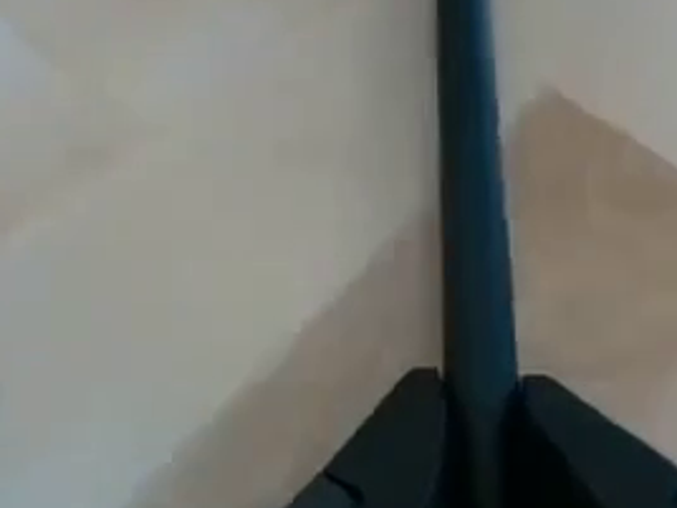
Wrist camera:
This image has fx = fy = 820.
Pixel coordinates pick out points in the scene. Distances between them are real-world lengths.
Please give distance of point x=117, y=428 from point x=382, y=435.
0.032 m
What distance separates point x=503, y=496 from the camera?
0.087 m
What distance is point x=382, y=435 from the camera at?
0.084 m
